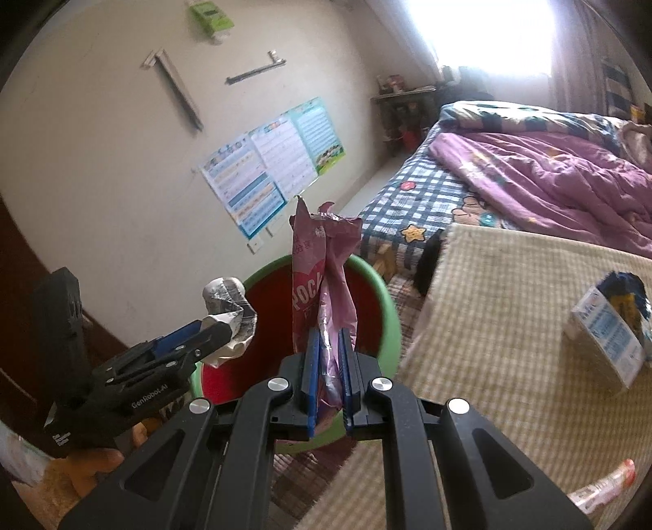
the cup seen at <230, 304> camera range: 21.1 cm.
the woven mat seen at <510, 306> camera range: 22.3 cm.
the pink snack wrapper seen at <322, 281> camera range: 13.7 cm.
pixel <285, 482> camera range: 48.8 cm.
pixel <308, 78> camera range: 152.8 cm.
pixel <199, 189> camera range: 120.6 cm.
